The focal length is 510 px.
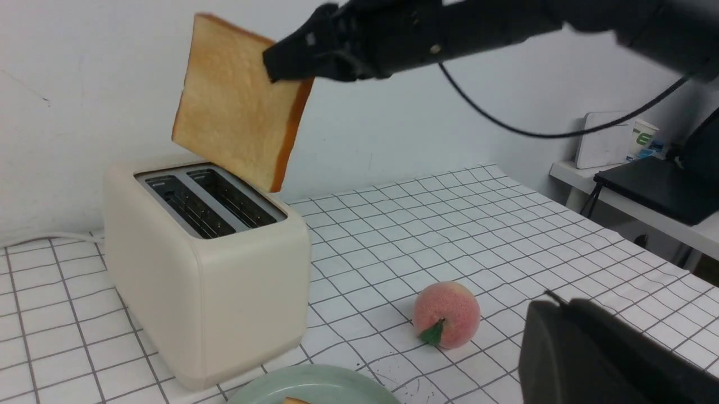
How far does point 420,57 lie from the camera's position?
34.2cm

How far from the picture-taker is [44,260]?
0.60 meters

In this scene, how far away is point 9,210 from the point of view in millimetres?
612

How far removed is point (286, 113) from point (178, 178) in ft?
0.47

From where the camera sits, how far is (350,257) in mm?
710

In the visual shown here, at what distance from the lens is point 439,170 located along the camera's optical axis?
3.274 ft

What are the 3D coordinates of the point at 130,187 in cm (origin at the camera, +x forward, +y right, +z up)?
(47.3, -21.6, 2.0)

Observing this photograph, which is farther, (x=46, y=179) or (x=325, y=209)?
(x=325, y=209)

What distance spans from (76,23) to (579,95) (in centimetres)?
95.5

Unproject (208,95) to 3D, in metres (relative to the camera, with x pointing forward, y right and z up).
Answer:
(0.453, -0.137, 0.101)

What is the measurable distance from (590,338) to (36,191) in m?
0.68

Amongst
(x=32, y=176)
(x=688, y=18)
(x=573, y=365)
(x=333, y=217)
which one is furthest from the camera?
(x=333, y=217)

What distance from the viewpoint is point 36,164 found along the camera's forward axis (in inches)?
23.77

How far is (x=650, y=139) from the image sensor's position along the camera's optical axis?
4.063 feet

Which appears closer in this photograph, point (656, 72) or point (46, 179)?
point (46, 179)

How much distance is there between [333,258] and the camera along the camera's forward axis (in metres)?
0.70

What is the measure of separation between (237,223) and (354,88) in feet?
1.35

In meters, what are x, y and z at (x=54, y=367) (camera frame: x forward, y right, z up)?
(0.477, -0.289, -0.150)

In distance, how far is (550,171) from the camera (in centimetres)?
119.0

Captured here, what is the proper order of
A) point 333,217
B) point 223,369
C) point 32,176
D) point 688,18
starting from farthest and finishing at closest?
point 333,217 → point 32,176 → point 223,369 → point 688,18

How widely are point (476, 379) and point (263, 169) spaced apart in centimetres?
31.3

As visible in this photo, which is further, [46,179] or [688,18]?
[46,179]

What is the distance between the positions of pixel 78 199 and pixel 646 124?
3.928ft
